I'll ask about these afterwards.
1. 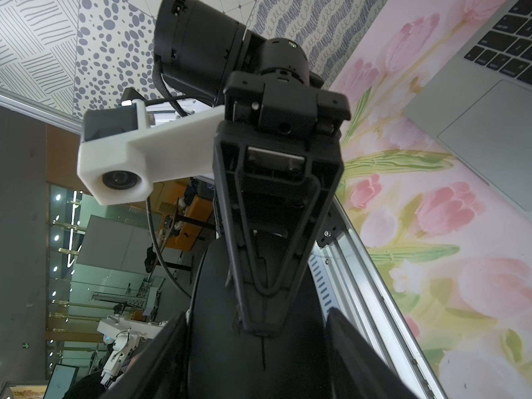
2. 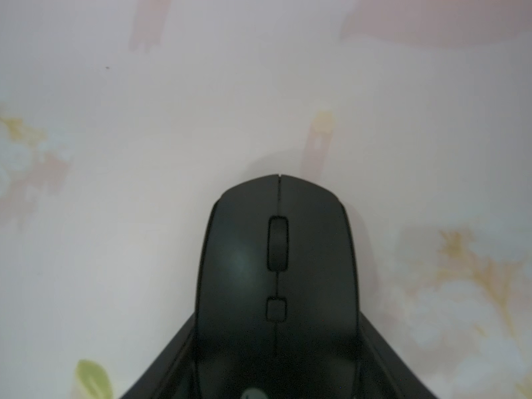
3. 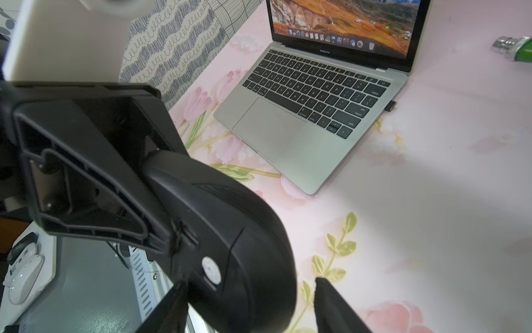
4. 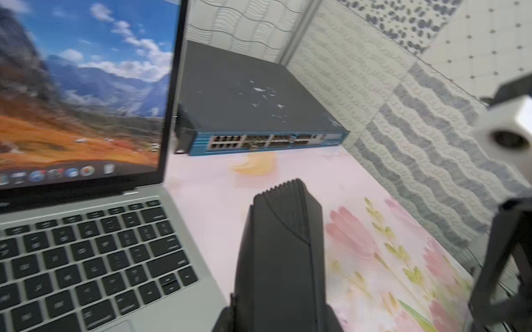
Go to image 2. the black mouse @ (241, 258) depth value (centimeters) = 8.1
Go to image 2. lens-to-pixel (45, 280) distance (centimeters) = 11.4
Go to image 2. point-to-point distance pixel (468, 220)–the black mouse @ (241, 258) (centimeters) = 10.6
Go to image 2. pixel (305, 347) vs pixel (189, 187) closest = pixel (305, 347)
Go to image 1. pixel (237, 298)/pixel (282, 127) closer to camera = pixel (237, 298)
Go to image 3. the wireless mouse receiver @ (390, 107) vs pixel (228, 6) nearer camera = wireless mouse receiver @ (390, 107)
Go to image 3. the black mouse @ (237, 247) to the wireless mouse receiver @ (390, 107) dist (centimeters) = 31.9
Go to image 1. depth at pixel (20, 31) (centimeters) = 47.3
